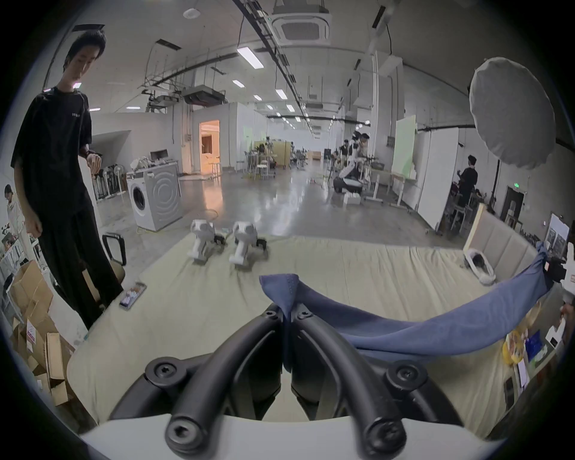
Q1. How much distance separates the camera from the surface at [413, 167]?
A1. About 2.86 m.

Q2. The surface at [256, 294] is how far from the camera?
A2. About 0.57 m.

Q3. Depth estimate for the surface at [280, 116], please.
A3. About 6.08 m.

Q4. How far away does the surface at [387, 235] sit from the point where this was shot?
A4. About 2.12 m.

